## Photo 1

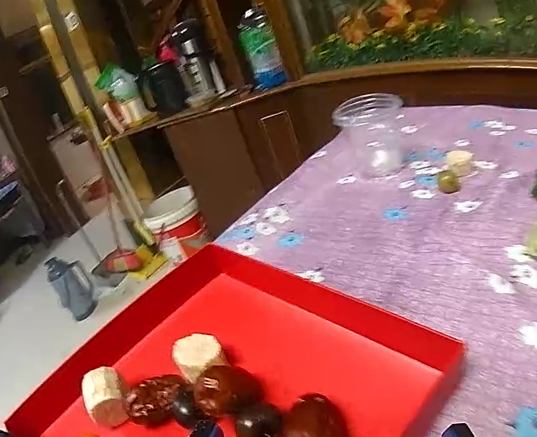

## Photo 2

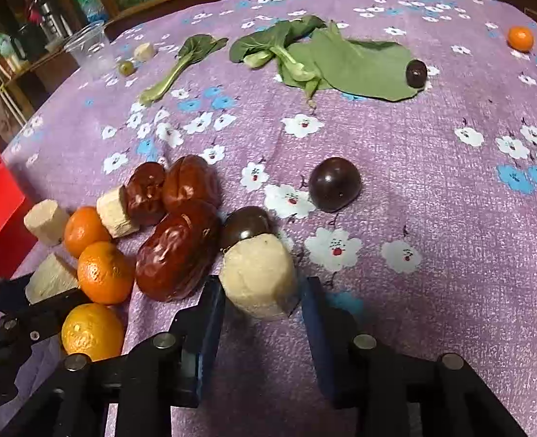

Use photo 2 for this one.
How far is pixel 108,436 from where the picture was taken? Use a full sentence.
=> The distance from the camera to pixel 108,436 comes out to 9.9 centimetres.
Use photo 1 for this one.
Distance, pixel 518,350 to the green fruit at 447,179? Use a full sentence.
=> distance from pixel 518,350 to the green fruit at 447,179 is roughly 21.7 centimetres
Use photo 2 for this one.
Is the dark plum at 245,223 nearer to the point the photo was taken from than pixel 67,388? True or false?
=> False.
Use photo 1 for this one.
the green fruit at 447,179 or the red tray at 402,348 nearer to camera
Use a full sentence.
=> Out of the green fruit at 447,179 and the red tray at 402,348, closest to the camera is the red tray.
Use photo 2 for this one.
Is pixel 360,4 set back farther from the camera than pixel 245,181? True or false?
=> True.
